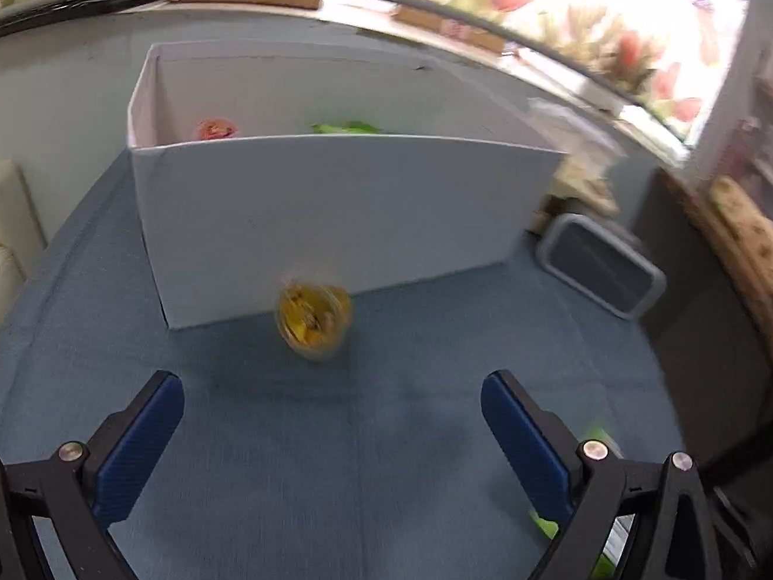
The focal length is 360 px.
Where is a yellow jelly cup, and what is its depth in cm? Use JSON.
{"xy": [313, 317], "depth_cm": 20.0}
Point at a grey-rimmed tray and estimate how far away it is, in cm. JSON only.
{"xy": [601, 270], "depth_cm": 28.0}
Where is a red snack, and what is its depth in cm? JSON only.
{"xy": [217, 130], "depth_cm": 30.3}
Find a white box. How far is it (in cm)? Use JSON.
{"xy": [342, 214], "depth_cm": 18.3}
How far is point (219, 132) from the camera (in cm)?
30.2
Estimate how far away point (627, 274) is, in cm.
26.5
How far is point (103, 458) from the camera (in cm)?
6.1
